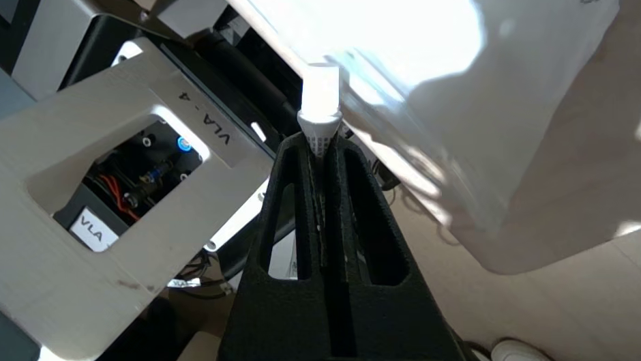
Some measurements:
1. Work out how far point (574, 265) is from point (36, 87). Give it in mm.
1181 millimeters
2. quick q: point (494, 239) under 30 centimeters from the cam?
yes
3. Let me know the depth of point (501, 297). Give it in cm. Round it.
126 centimeters
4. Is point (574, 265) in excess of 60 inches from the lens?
no
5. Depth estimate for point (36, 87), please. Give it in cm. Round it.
42 centimeters
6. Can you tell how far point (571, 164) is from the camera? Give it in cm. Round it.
22 centimeters
